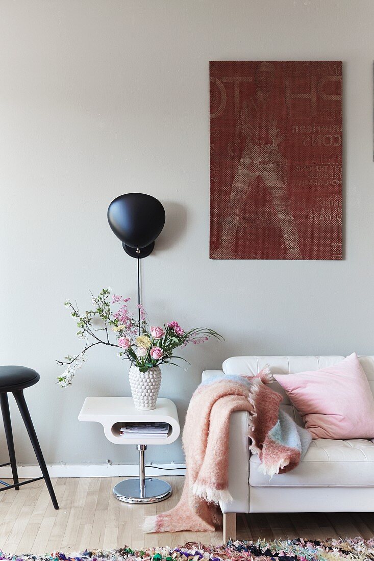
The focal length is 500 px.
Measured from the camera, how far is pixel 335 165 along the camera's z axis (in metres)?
2.87

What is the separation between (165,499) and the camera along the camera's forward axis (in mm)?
2572

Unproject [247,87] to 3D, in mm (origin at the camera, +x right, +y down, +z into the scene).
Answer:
(346, -1106, 2852)

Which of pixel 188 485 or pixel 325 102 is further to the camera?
pixel 325 102

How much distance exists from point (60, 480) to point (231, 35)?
2.72m

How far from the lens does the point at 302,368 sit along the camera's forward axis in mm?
2672

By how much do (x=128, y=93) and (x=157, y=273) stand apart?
1047 millimetres

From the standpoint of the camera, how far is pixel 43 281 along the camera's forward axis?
286 centimetres

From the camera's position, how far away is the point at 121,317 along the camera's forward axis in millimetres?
2691

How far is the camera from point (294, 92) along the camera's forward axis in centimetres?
286

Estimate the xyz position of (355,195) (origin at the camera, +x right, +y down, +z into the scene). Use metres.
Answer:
(0.98, -0.50, 2.90)

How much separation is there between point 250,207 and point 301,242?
14.1 inches

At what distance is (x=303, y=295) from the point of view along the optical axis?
291 centimetres

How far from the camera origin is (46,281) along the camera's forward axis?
2.86 meters

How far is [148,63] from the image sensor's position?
2.86 meters

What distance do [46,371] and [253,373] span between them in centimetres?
119

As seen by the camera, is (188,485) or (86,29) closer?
(188,485)

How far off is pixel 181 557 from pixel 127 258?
1550mm

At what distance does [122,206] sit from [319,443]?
1.54 m

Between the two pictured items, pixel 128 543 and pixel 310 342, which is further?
pixel 310 342

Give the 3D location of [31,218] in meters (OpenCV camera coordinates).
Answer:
(-0.89, -0.36, 2.85)
